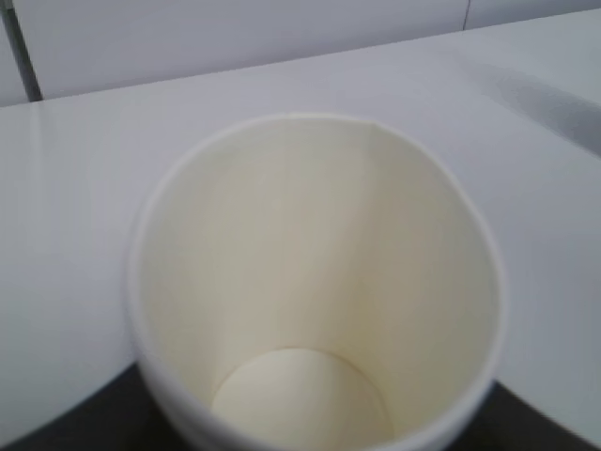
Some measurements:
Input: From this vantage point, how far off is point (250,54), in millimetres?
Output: 366 mm
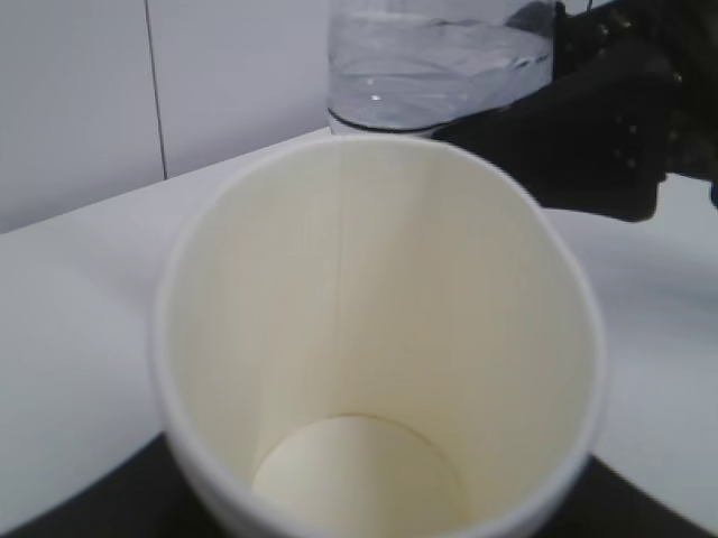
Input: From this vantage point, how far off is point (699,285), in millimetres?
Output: 351 mm
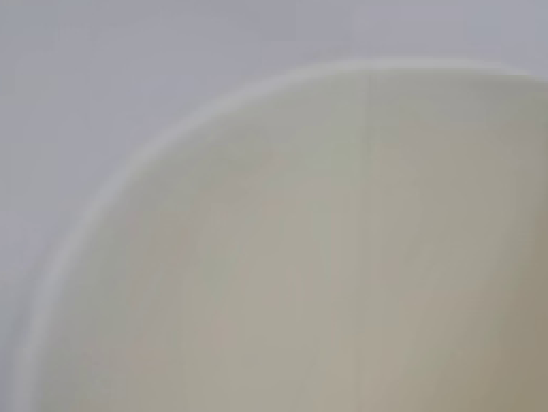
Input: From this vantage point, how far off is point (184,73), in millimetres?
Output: 292 mm
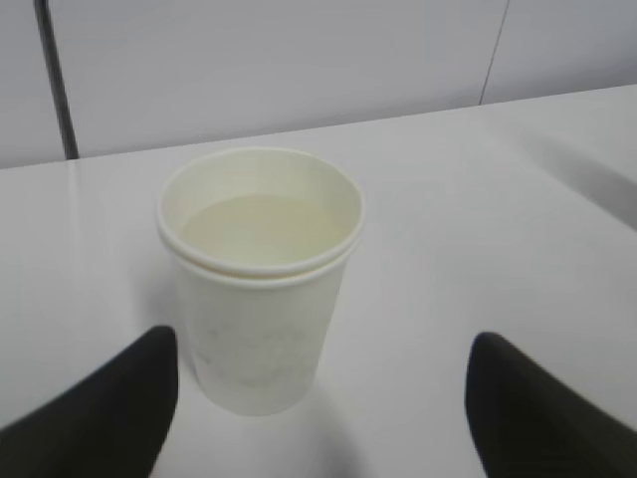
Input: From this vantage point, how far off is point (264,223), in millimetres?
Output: 207 mm
